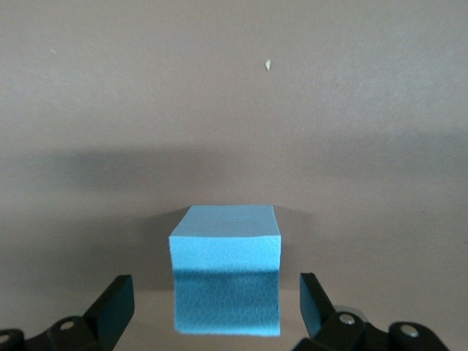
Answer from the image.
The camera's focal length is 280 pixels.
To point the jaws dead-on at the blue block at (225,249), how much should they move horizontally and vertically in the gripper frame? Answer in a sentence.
To face the blue block at (225,249) head-on, the hand should translate 0.2 inches right and 1.0 inches up.
